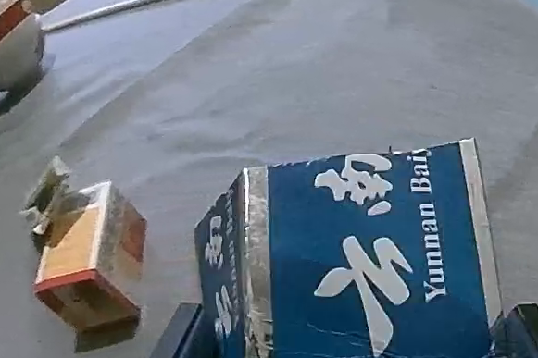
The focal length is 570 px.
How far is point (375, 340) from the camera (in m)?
0.11
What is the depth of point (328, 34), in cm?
46.7
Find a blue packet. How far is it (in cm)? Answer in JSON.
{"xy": [346, 275], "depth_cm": 11.2}
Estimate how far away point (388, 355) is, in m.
0.11
